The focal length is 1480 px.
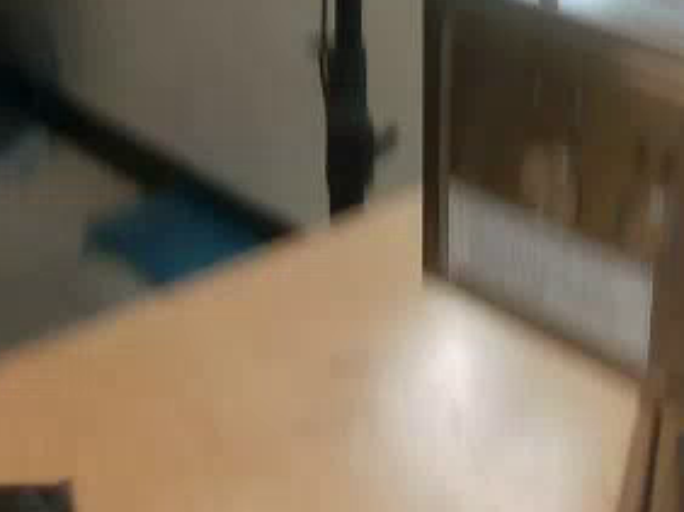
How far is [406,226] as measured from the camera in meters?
0.908

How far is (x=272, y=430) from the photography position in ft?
2.394

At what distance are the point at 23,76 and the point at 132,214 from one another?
1.519ft

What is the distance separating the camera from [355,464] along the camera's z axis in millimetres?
705

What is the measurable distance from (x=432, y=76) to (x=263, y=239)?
74.79 inches

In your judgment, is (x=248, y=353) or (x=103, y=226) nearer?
(x=248, y=353)

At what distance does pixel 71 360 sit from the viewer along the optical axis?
788mm

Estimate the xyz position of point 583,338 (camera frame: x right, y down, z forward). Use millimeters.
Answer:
(61, 21, 374)

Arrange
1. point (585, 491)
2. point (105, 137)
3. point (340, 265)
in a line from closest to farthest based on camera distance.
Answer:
point (585, 491) → point (340, 265) → point (105, 137)

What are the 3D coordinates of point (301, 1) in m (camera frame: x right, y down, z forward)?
(-0.053, -0.338, 1.959)

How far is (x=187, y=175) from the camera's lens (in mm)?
2382

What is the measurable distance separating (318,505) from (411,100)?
118.3 centimetres

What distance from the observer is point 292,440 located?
0.721m

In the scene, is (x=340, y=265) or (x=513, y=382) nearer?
(x=513, y=382)

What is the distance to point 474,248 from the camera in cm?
39.2

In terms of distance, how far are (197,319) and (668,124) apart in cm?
52.1

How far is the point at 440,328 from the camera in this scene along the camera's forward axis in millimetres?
807
